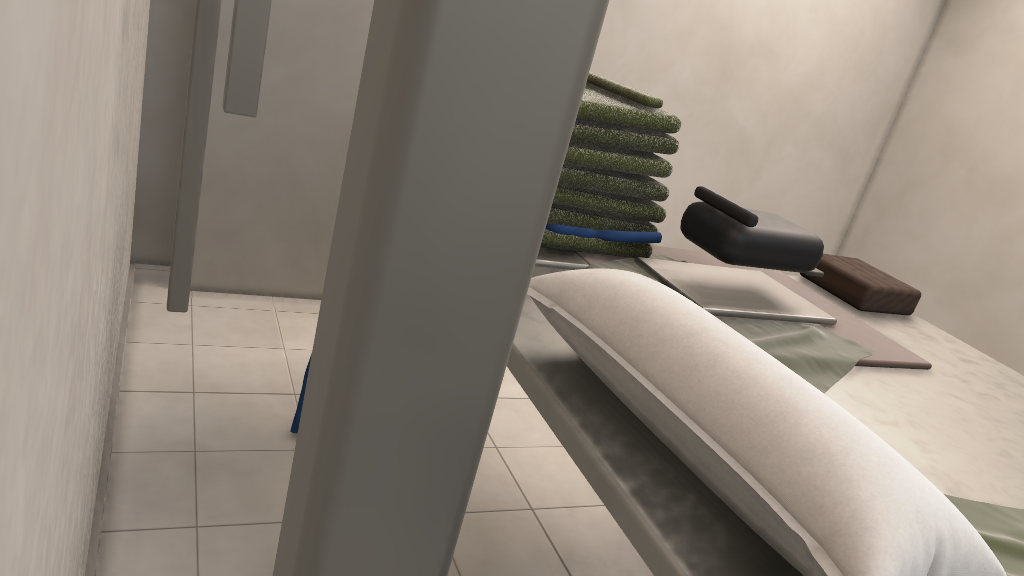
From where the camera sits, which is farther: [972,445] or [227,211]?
[227,211]

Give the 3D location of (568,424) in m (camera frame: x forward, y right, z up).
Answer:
(1.129, 0.084, -0.203)

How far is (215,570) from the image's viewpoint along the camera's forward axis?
5.589ft

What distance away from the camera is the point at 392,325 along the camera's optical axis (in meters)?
0.193

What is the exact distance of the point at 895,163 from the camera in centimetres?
412.6

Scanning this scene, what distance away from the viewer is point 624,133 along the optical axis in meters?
1.798

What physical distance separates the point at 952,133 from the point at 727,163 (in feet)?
3.747

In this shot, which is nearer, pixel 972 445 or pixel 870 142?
pixel 972 445

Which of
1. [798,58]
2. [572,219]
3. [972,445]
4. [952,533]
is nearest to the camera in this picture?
[952,533]

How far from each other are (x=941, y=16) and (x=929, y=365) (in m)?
2.987

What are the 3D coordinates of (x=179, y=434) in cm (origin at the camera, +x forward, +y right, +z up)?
(210.9, -92.4, -40.7)

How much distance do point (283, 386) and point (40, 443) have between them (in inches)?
74.00

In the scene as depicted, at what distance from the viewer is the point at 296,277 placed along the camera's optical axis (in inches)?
120.03

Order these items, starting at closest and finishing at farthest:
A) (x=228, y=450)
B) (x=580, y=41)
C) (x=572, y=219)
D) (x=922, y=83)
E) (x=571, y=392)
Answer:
(x=580, y=41), (x=571, y=392), (x=572, y=219), (x=228, y=450), (x=922, y=83)

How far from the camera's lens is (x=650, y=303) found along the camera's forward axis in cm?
115.6

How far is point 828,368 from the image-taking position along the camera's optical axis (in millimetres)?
1590

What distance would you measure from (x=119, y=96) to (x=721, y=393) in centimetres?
109.5

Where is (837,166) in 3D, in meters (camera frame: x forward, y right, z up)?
(4.150, 1.781, 0.665)

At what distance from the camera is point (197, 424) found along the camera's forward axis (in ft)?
7.119

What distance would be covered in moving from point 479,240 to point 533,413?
100.82 inches

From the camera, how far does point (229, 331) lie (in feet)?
8.869

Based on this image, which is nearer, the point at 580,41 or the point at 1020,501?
the point at 580,41

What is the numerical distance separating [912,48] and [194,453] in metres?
3.934
